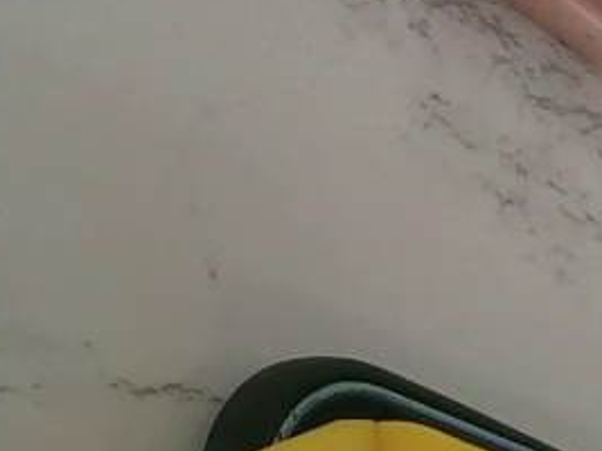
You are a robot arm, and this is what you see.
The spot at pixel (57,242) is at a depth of 0.097 meters.
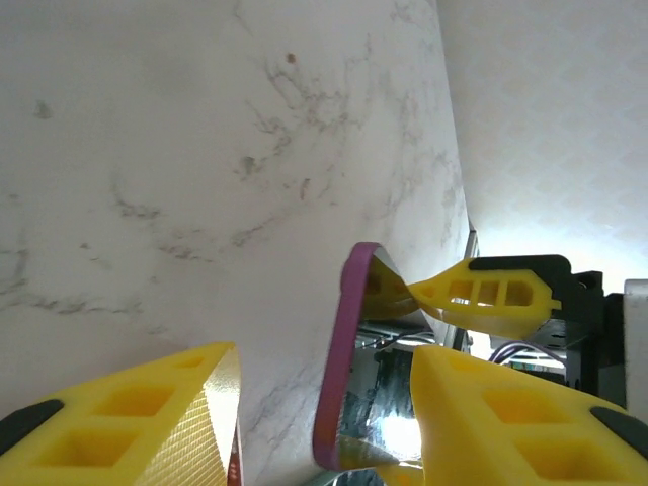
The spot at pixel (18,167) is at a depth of 0.097 meters.
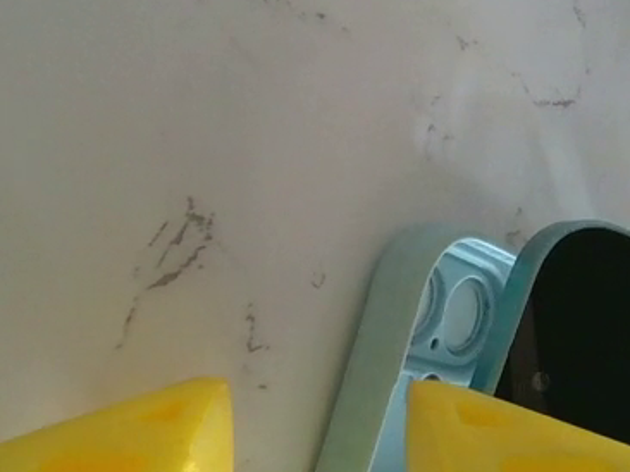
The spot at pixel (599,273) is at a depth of 0.124 meters.
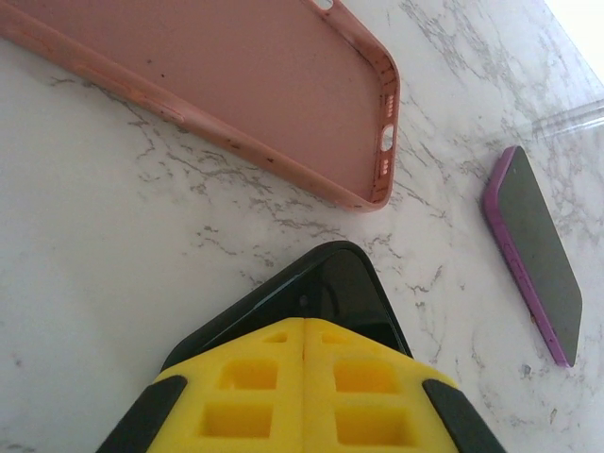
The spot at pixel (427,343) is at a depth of 0.157 meters.
